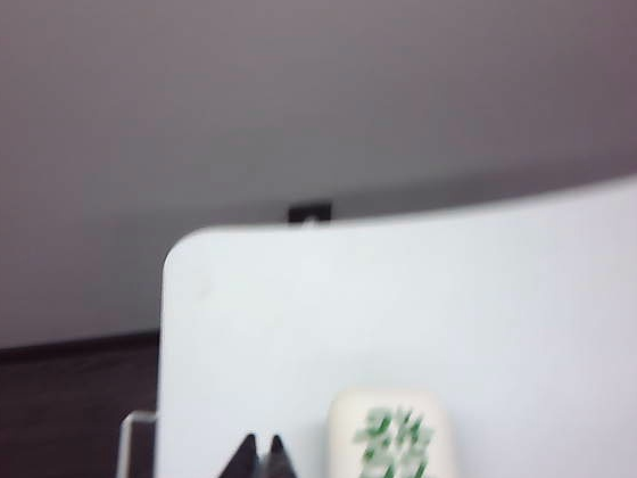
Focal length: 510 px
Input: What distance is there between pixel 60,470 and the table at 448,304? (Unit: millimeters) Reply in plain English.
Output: I'd say 924 mm.
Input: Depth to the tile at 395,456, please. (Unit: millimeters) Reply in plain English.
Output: Roughly 333 mm from the viewpoint.
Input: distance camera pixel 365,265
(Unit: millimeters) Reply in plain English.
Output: It's 528 mm away.
